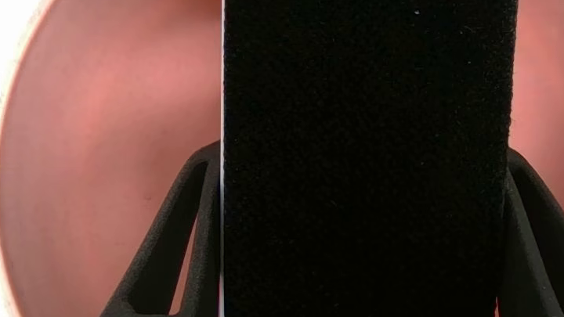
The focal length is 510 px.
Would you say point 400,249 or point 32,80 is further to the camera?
point 32,80

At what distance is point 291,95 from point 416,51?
25 millimetres

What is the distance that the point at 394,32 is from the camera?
0.317 feet

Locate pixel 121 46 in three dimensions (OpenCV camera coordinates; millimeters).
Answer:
(-44, -31, 144)

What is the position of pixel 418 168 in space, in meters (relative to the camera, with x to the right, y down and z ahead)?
(0.026, 0.002, 0.097)

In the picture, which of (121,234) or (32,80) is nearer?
(32,80)

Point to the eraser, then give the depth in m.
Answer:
[368,170], 0.097 m

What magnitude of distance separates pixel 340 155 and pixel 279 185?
0.013 m

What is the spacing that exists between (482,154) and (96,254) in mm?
107

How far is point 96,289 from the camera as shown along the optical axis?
5.58 inches

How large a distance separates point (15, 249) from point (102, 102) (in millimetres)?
46

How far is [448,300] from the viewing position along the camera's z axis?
97 millimetres

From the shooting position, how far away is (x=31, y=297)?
122 mm

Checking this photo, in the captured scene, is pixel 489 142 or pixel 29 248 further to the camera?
pixel 29 248

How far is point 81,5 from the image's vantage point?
0.129 m

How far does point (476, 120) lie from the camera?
0.096 m

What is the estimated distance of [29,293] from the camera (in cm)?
12.2

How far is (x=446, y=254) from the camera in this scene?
9.6cm
